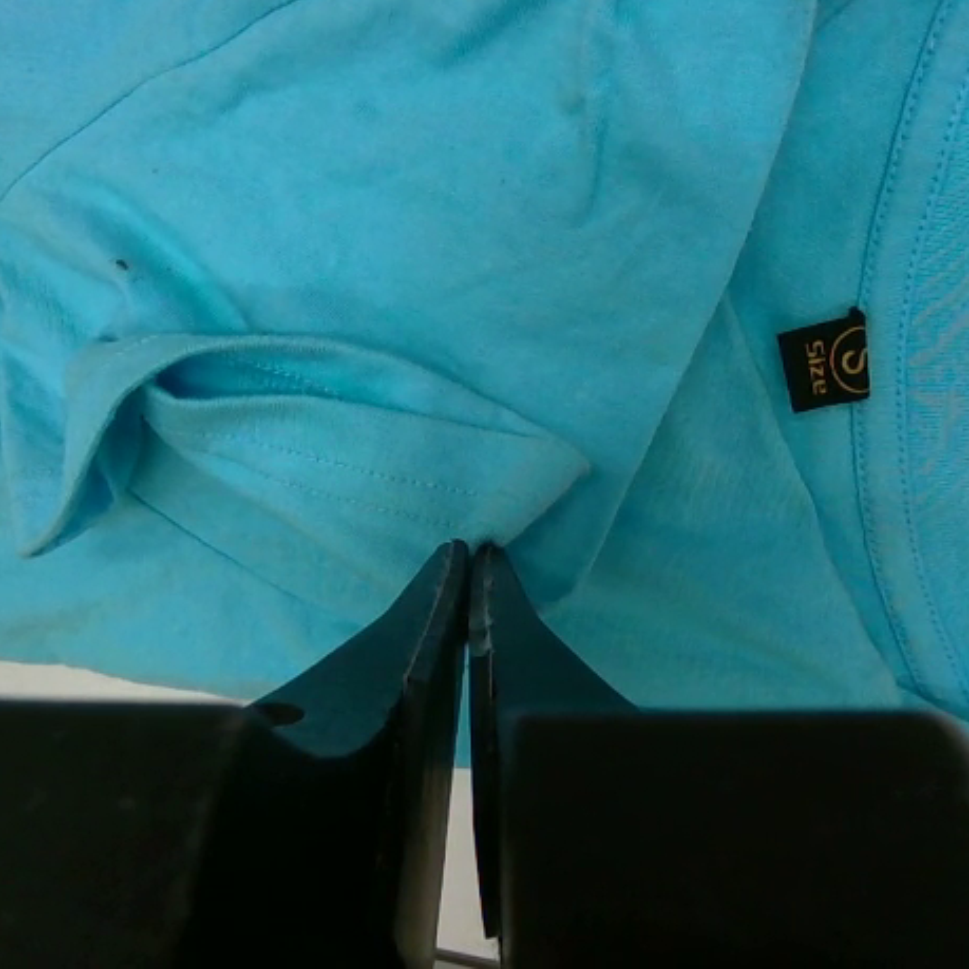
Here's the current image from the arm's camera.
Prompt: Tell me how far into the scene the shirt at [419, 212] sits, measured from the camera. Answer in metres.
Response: approx. 0.163 m

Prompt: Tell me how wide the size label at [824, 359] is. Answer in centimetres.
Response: approx. 1.5 cm

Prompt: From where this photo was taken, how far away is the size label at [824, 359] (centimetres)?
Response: approx. 15.8 cm

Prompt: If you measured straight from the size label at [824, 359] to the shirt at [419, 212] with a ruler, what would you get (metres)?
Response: approx. 0.084 m

